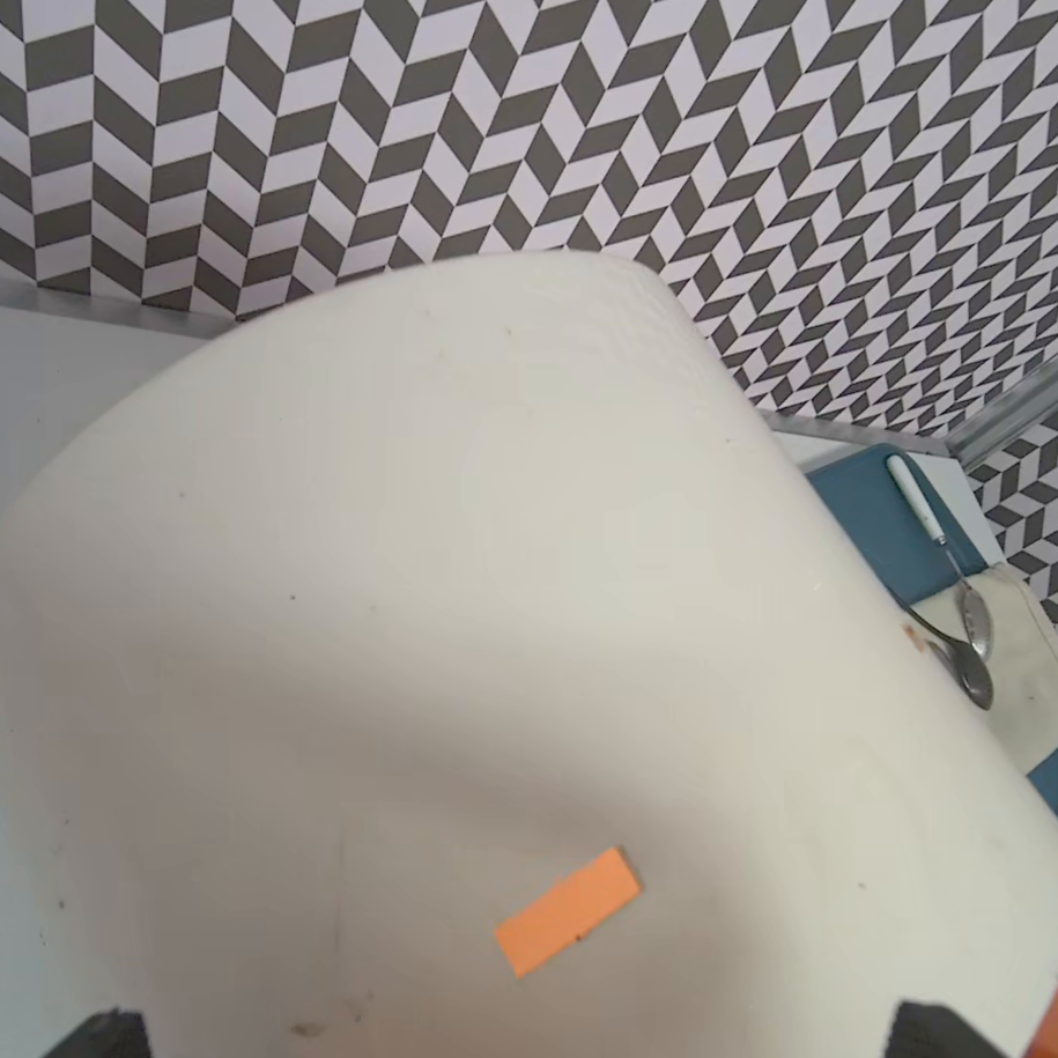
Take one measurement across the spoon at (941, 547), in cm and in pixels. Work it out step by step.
Physical span ≈ 17.0 cm
Edge pixels: (899, 456), (990, 652)
Span in pixels = √((990 − 899)² + (652 − 456)²) = 216 px
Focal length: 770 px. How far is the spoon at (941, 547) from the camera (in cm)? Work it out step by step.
Depth = focal length × physical span / span in pixels = 770 × 17.0 / 216 = 60.6 cm
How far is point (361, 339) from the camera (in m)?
0.155
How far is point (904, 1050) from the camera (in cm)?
8.7
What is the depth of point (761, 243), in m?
0.508
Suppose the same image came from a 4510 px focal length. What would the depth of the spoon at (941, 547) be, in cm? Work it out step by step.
Depth = focal length × physical span / span in pixels = 4510 × 17.0 / 216 = 355.0 cm
